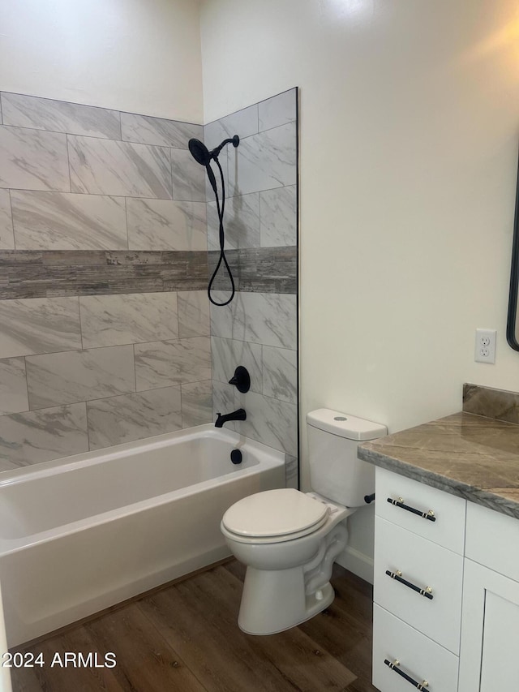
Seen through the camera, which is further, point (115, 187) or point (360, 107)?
point (115, 187)

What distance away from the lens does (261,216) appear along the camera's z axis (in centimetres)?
263

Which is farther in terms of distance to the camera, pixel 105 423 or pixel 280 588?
pixel 105 423

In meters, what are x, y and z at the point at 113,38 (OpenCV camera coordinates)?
(-0.74, -1.56, 2.60)

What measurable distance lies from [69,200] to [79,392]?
971 mm

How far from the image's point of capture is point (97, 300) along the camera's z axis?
2.68 meters

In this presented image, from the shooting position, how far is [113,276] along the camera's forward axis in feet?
8.96

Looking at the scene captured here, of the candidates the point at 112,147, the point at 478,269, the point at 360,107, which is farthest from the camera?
the point at 112,147

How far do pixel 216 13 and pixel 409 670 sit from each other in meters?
3.08

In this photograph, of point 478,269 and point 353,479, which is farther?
point 353,479

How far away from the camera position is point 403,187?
194 centimetres

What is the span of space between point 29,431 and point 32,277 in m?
0.76

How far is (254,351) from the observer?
2805 mm

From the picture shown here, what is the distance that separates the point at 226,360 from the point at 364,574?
1366 mm

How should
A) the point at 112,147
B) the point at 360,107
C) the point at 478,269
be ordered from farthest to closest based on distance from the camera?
the point at 112,147, the point at 360,107, the point at 478,269

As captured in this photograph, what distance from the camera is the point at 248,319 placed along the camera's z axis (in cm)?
282

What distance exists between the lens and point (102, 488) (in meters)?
2.70

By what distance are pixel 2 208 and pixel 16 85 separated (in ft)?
1.85

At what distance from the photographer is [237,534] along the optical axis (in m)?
1.90

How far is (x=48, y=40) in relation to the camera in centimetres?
241

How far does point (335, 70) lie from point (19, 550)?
7.48 feet

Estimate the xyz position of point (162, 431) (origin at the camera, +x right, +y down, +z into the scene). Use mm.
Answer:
(-568, 499, 2996)

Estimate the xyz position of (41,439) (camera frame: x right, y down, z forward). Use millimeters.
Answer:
(-1096, 469, 2574)
